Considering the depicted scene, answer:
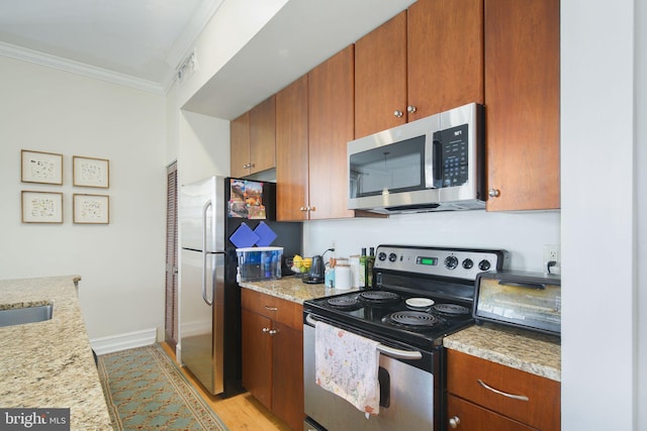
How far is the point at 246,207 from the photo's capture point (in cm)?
255

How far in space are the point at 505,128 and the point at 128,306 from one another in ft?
12.1

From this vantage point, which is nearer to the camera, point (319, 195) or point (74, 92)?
point (319, 195)

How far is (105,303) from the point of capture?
3.35 meters

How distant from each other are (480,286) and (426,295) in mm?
535

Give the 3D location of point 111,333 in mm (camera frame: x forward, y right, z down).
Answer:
(3391, -2124, 1186)

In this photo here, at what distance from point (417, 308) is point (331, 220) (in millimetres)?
1186

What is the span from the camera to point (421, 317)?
143 cm

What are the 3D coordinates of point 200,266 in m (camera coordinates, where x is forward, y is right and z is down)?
(2.61, -0.95, 0.40)

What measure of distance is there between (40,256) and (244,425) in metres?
2.43

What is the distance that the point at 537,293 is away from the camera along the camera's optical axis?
1.21 m

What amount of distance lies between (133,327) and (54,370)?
3.12 metres

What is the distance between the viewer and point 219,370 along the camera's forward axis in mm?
2441

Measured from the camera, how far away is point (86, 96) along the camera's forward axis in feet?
10.8

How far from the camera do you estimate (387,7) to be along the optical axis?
172 centimetres

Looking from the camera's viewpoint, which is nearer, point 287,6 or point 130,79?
point 287,6

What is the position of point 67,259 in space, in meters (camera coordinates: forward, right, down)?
(3.17, -2.40, 0.42)

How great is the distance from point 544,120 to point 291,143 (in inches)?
66.4

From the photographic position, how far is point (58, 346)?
97cm

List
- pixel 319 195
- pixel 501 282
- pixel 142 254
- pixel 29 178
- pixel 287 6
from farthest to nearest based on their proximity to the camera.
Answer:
pixel 142 254, pixel 29 178, pixel 319 195, pixel 287 6, pixel 501 282

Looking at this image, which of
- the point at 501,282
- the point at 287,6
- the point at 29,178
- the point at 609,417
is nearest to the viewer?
the point at 609,417

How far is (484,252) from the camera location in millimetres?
1646

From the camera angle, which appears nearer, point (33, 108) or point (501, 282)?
point (501, 282)
